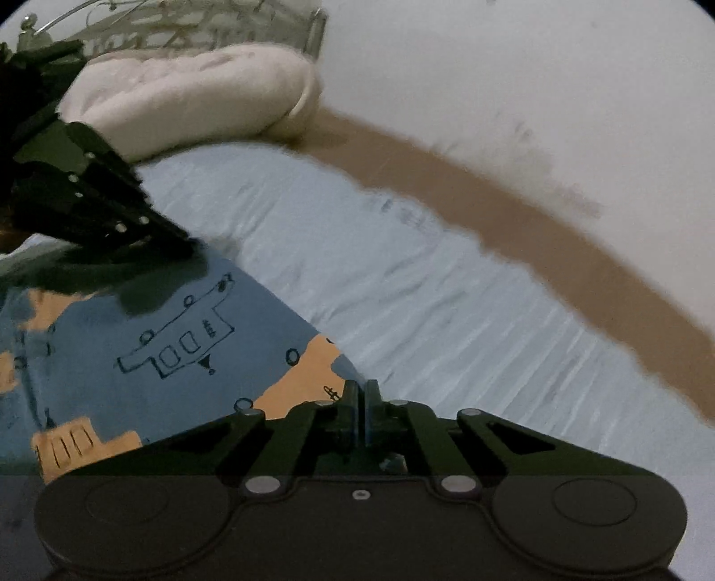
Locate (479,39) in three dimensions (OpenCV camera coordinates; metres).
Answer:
(0.416, -0.958, 0.837)

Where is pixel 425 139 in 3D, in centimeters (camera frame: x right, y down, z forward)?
(24.8, -66.2, 116.7)

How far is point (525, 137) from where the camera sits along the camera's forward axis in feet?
2.924

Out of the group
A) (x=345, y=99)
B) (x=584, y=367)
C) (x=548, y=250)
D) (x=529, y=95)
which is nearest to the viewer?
(x=584, y=367)

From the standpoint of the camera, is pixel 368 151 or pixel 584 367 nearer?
pixel 584 367

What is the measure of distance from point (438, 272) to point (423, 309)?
72 mm

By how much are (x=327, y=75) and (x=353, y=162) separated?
1.065m

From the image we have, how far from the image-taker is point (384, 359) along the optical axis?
0.774ft

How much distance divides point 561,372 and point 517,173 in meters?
0.936

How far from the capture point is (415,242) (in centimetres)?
38.9

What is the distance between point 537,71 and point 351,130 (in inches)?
28.77

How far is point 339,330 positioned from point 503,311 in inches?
6.53

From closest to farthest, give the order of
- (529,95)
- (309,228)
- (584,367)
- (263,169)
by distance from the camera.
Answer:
(584,367), (309,228), (263,169), (529,95)

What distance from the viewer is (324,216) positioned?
400mm

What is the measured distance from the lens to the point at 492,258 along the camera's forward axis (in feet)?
1.306

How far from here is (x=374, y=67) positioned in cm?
120.4

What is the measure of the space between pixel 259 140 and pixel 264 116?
0.089 meters

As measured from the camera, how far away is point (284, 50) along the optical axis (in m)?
0.654

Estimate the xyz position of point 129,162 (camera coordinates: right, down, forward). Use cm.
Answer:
(-41.0, -25.8, 43.7)

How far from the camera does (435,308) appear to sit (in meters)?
0.293

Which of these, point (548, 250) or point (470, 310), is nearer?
point (470, 310)

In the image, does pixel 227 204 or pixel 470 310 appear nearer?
pixel 470 310

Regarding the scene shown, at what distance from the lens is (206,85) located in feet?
1.579
